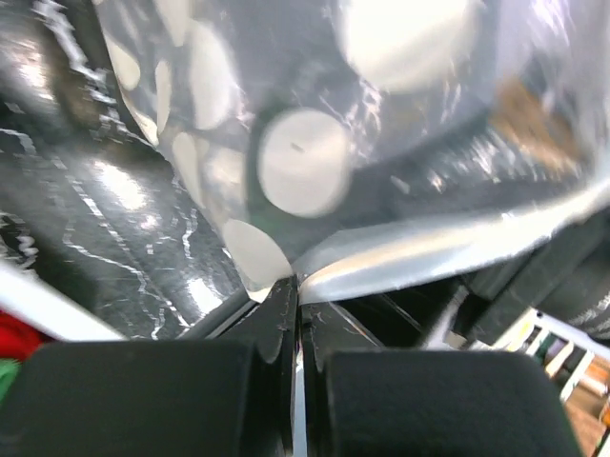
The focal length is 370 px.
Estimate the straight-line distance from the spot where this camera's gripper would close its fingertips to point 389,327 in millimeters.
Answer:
42

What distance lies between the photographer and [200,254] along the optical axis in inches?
12.26

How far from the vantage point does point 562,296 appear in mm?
126

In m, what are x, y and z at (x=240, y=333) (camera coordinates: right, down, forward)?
(-0.015, 0.023, 0.085)

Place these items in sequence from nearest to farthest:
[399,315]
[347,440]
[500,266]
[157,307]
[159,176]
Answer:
[347,440] → [500,266] → [399,315] → [159,176] → [157,307]

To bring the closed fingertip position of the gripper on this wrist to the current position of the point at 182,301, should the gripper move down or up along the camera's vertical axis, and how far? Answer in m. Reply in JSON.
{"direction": "down", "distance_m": 0.040}

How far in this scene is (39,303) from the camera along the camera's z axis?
14.2cm

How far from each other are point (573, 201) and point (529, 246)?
18 millimetres

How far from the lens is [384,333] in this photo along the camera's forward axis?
155 mm

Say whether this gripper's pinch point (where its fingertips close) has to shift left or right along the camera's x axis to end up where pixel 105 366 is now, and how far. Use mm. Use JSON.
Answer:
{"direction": "left", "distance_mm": 16}

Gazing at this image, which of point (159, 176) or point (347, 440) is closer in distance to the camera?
point (347, 440)

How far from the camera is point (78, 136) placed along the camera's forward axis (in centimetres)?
22.2

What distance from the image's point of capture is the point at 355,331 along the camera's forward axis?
89 millimetres

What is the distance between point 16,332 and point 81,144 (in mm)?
112

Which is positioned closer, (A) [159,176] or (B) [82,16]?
(B) [82,16]

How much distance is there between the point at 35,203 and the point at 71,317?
107 mm

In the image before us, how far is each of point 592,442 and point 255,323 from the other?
3.937 m

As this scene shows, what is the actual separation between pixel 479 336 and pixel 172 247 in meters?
0.231

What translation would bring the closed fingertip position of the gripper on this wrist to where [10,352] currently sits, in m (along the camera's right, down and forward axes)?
(-0.144, 0.041, 0.033)

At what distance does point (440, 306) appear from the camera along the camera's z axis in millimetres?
136

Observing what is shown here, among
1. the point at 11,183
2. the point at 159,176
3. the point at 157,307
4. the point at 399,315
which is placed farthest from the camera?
the point at 157,307

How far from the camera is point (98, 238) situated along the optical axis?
25.2 cm

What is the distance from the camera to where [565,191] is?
93 mm

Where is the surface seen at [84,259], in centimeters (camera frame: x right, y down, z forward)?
(-15.1, 1.9, 25.1)

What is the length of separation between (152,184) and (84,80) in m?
0.075

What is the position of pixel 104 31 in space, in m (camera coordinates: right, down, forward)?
(-0.112, -0.111, 0.204)

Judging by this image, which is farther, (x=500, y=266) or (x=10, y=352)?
(x=10, y=352)
